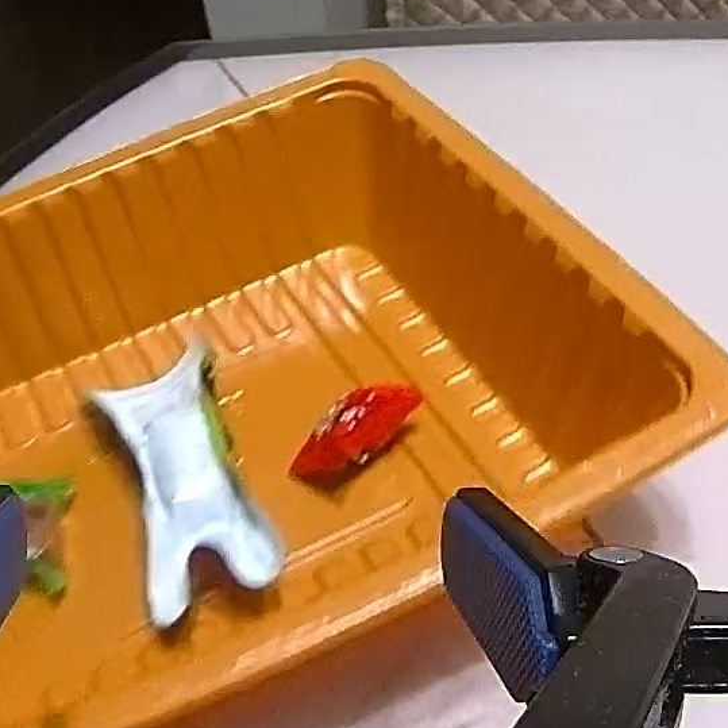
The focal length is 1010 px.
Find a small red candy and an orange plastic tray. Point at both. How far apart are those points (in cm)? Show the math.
Small red candy: pixel (357, 427), depth ~ 31.0 cm
Orange plastic tray: pixel (520, 195), depth ~ 31.1 cm
Gap across the image ~ 8.9 cm
Depth gap = 31.1 - 31.0 = 0.1 cm
Total distance = sqrt(gap across the image**2 + depth gap**2) = sqrt(8.9**2 + 0.1**2) = 8.9 cm
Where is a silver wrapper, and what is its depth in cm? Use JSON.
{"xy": [189, 478], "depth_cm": 30.0}
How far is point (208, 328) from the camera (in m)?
0.385
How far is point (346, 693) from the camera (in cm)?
26.5
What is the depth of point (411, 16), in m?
1.113
